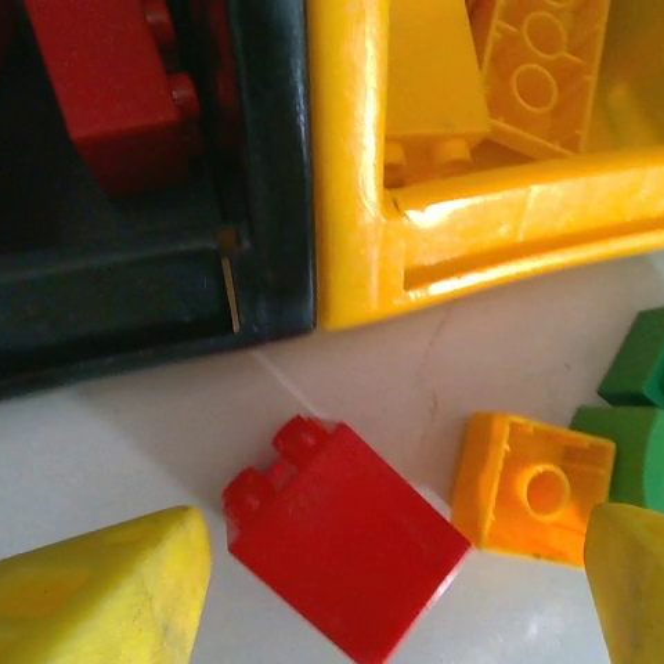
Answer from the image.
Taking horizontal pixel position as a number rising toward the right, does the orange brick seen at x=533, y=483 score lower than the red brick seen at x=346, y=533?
no
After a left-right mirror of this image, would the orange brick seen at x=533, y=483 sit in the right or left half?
left
